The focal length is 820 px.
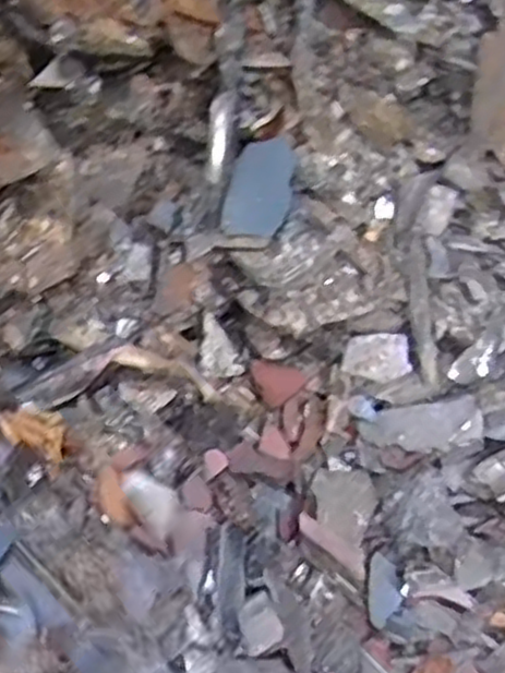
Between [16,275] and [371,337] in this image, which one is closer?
[16,275]

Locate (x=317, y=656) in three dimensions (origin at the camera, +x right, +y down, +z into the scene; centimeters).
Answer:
(6.3, 30.7, 80.6)

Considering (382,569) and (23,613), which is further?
(382,569)

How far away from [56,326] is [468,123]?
1.531 ft

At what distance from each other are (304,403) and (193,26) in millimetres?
403

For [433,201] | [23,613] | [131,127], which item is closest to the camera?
[23,613]

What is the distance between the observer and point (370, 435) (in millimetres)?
887

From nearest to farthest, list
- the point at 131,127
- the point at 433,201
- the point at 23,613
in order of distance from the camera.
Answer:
the point at 23,613
the point at 131,127
the point at 433,201

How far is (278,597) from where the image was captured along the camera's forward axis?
0.799 m

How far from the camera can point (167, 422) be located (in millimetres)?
834

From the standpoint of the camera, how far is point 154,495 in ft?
2.619

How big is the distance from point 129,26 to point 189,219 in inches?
7.69

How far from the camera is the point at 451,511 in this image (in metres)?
0.863

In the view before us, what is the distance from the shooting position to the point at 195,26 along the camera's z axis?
0.744 m

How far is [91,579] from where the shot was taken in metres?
0.770

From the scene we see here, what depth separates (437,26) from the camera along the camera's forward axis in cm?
77.6

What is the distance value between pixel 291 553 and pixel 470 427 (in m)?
0.237

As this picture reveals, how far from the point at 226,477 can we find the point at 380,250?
0.925 feet

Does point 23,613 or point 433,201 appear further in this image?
point 433,201

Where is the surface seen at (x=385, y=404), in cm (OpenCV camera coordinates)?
(14.4, 7.2, 89.0)

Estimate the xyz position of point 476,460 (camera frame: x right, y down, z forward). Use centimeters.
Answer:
(23.9, 13.2, 88.0)

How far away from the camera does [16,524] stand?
0.756 metres

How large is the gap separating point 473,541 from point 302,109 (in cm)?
47.8
